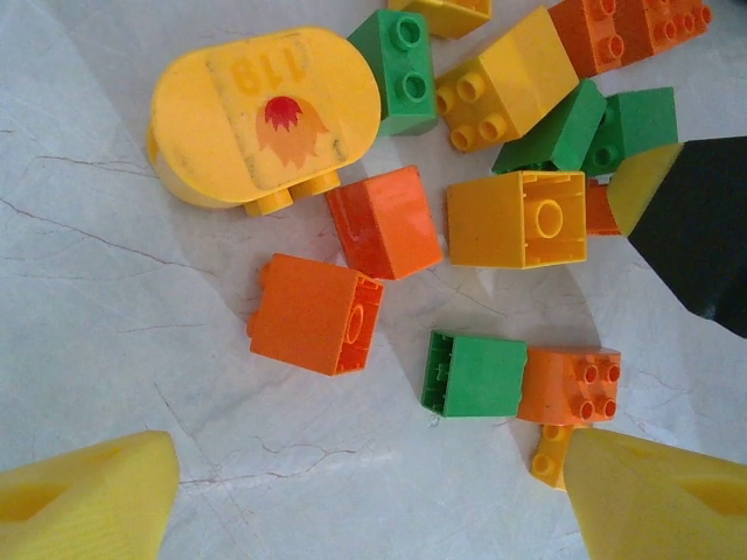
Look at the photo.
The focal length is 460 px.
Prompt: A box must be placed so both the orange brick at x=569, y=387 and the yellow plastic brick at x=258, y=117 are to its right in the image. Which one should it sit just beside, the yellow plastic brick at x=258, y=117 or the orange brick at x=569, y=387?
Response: The yellow plastic brick

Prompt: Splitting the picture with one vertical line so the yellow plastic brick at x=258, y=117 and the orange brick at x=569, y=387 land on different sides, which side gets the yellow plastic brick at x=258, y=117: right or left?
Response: Left

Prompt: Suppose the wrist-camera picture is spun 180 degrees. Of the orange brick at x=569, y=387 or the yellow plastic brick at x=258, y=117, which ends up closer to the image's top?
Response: The orange brick

